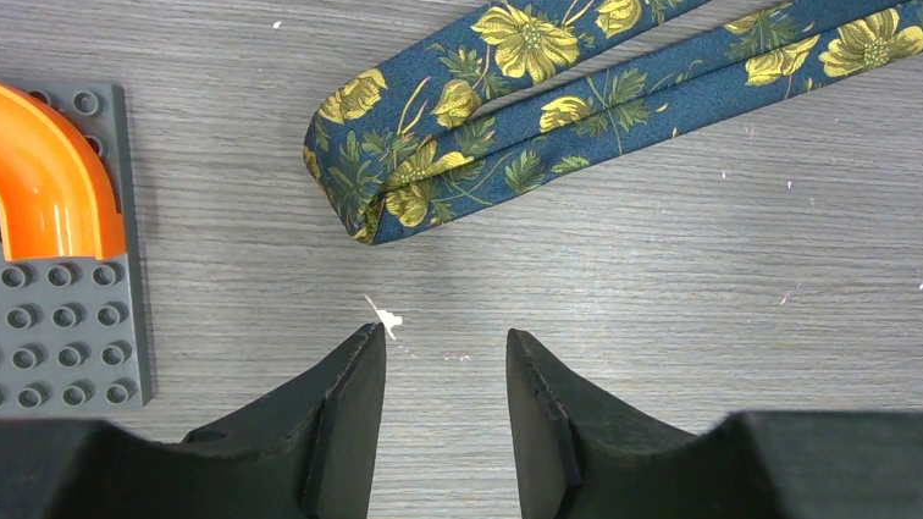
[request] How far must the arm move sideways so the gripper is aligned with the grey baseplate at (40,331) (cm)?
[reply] Just about 15.7 centimeters left.
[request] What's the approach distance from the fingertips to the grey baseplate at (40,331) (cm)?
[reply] 3.2 centimeters.
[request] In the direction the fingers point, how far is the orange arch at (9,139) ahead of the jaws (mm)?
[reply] I'd say 67 millimeters.
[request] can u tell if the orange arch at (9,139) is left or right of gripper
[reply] Left.
